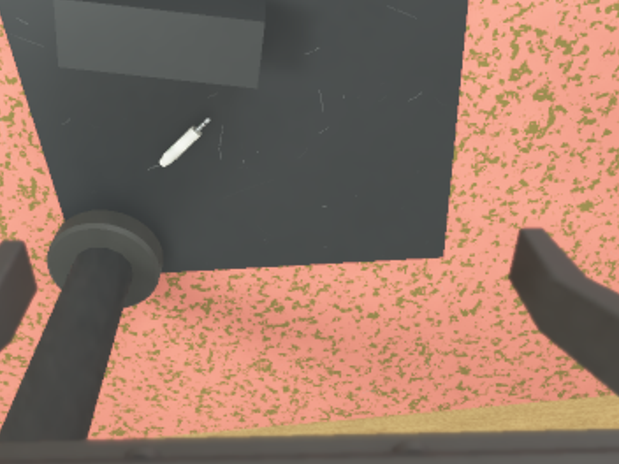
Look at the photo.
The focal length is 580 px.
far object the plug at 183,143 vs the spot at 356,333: spot at 356,333
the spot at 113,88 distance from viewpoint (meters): 0.384
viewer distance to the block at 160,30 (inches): 12.2
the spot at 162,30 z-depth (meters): 0.310
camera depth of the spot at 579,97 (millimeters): 413
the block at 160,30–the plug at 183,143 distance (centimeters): 10.7
